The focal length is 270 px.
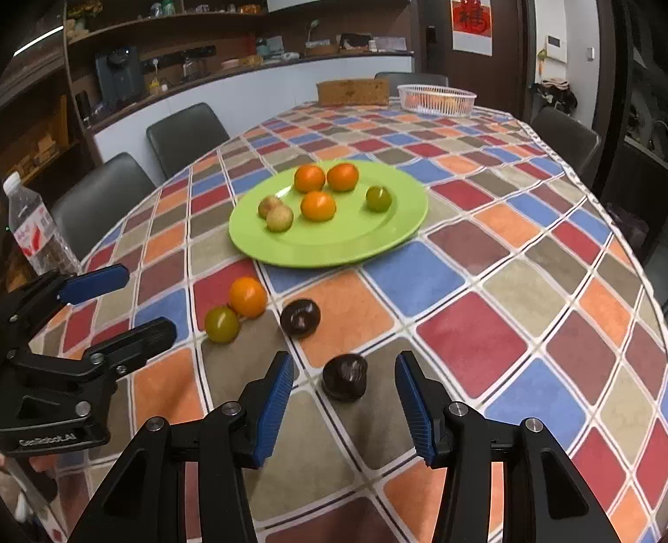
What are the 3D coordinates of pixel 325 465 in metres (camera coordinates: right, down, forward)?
(-0.006, 0.109, 0.124)

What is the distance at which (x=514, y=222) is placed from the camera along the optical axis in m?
0.262

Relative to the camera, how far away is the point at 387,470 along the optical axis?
11.8 centimetres

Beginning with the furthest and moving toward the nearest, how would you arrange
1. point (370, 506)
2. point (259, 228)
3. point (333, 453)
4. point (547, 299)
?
point (259, 228) > point (547, 299) > point (333, 453) > point (370, 506)

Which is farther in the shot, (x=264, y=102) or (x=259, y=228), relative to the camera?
(x=264, y=102)

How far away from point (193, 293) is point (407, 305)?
0.198m

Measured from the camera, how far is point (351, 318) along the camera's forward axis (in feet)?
0.647

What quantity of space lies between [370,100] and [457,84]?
1579mm

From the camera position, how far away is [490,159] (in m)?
0.402

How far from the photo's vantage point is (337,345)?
18.2 cm

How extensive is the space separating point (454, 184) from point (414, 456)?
33.1cm

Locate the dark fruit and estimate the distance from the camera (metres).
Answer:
(345, 377), 0.143 metres

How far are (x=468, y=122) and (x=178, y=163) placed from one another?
1.056 metres

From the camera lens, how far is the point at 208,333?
7.15 inches

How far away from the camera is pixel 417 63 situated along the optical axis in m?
1.478

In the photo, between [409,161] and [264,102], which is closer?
[409,161]

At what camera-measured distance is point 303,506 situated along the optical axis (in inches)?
4.18

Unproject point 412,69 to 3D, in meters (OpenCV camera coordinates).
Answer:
(0.519, -1.412, 1.430)
